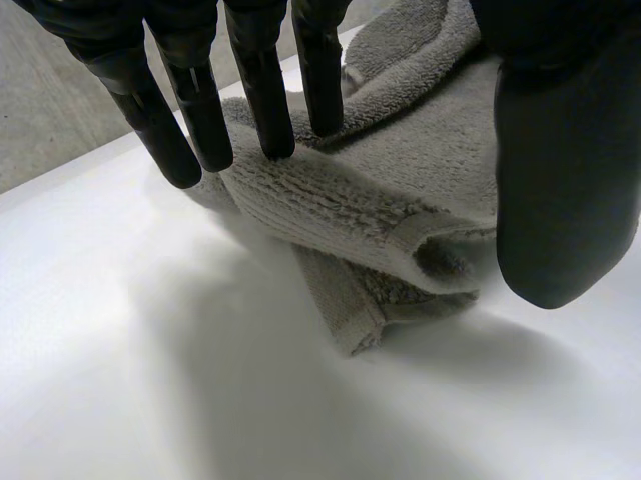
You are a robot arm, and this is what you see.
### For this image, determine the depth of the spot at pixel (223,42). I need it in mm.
Approximately 717 millimeters.

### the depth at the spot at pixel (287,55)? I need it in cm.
Somewhere near 80.9 centimeters.

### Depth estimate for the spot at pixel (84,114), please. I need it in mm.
It's about 605 millimeters away.

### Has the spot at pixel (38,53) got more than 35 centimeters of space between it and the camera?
Yes.

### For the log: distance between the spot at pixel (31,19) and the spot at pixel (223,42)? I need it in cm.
My estimate is 29.0 centimeters.

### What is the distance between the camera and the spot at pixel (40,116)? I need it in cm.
I'd estimate 57.0 centimeters.

